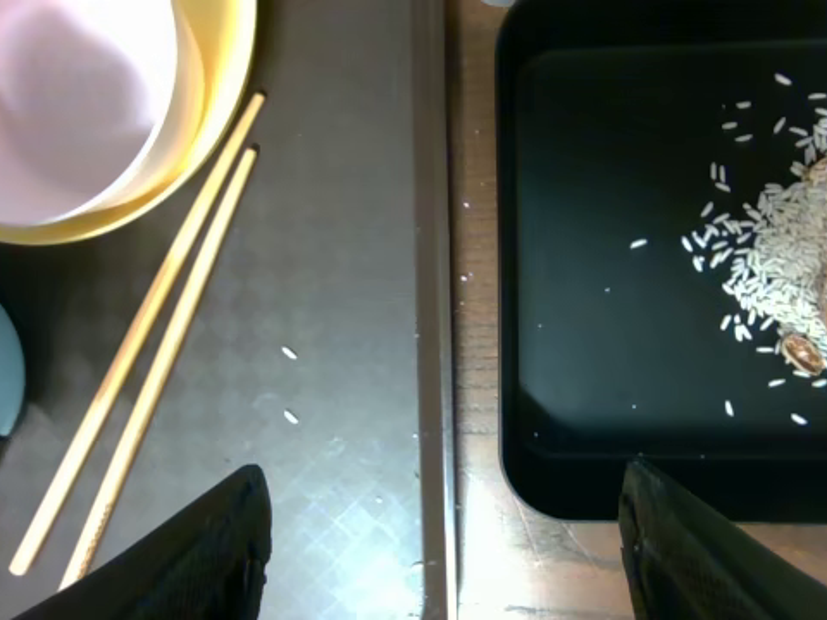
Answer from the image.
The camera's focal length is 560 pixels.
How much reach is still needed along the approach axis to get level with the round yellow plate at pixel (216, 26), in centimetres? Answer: approximately 17.5 cm
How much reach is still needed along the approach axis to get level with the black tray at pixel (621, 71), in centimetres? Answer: approximately 17.0 cm
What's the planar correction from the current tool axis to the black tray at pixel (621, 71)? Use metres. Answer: 0.074 m right and 0.065 m up
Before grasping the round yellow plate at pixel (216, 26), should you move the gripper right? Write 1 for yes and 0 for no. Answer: 0
